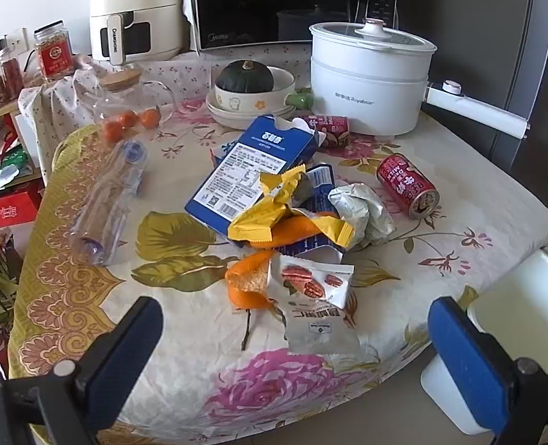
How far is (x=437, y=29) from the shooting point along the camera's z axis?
64.8 centimetres

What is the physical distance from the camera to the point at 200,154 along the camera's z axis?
1.651 ft

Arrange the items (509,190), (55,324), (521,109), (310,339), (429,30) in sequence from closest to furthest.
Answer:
(310,339)
(55,324)
(509,190)
(521,109)
(429,30)

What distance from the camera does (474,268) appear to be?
311mm

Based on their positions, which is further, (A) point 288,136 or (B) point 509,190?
(B) point 509,190

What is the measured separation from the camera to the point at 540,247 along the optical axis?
1.123ft

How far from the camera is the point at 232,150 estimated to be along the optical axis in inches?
15.48

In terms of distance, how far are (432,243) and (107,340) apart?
0.36 metres

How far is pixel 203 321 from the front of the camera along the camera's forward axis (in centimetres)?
28.7

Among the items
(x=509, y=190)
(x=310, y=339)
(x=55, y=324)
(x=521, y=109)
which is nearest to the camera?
(x=310, y=339)

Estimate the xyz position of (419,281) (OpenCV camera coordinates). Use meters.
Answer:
(0.154, 0.064, 0.307)

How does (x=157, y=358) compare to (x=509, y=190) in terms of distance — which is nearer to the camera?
(x=157, y=358)

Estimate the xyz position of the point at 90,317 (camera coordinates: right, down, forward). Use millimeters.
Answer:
(-194, 101, 282)

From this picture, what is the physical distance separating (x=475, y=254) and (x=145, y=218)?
422mm

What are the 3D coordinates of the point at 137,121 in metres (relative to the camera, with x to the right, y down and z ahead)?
(-0.283, -0.205, 0.586)

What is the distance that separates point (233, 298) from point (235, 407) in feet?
0.34

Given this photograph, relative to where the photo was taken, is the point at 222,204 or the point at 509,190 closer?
the point at 222,204

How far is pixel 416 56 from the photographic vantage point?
0.42m

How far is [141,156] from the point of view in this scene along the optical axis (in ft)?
1.47

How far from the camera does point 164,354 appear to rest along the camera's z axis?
0.26 m

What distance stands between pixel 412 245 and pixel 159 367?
0.988 ft

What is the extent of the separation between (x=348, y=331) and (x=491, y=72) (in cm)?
65.9

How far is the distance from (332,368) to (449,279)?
0.16 metres
